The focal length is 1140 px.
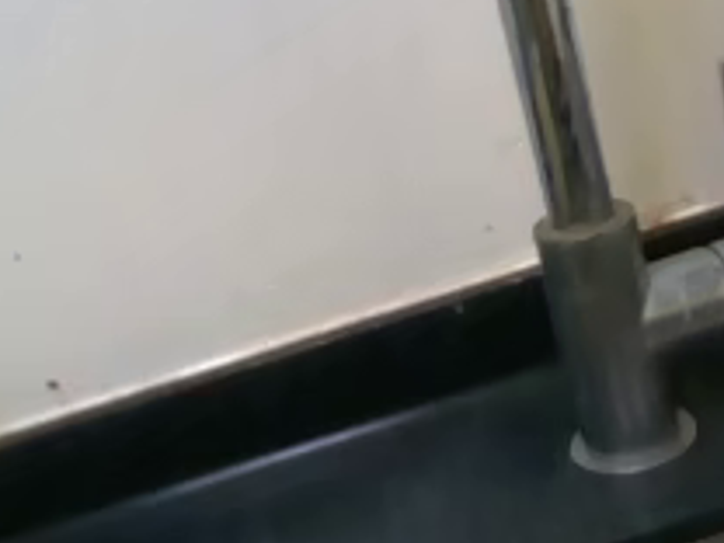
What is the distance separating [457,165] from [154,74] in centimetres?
12.5

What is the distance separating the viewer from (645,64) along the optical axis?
1.526 ft

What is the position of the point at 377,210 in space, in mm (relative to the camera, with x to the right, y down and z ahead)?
(7, -24, 477)

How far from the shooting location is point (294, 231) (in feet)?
1.564

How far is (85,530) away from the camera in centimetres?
47.5

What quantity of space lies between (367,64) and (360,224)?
65 millimetres

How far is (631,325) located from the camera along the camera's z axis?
0.382 m

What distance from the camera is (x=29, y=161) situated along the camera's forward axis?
1.514 ft

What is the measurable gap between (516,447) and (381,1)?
18.0 cm

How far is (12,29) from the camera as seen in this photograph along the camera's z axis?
447 millimetres

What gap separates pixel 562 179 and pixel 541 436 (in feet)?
0.351

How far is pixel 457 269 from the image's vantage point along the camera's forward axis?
1.591 feet

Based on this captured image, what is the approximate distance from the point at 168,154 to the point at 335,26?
0.274 feet

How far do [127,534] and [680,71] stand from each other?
0.967 ft

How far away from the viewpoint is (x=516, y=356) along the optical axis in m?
0.480

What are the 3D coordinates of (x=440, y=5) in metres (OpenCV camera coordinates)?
(0.032, -0.103, 0.455)

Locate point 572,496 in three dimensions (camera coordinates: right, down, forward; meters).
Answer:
(0.074, 0.078, 0.389)

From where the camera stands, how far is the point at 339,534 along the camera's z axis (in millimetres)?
415
